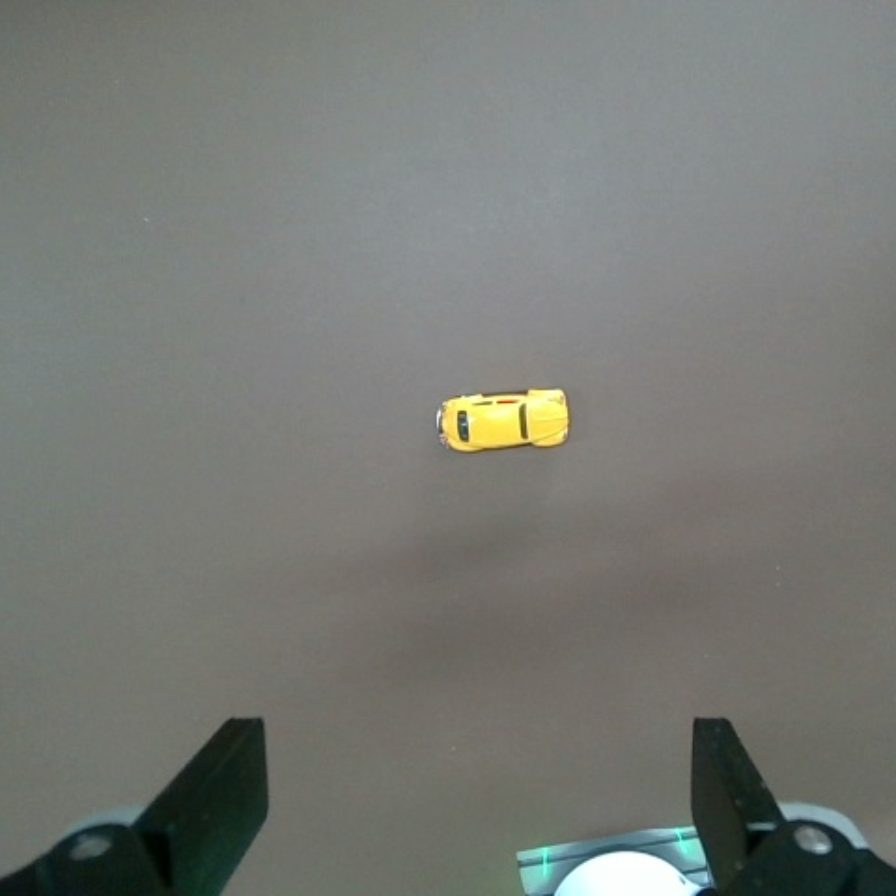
The yellow beetle car is roughly 4.6 centimeters across.
Measured along its longest side, the yellow beetle car is about 10.9 centimeters.
The yellow beetle car lies at roughly 59.2 centimeters from the camera.
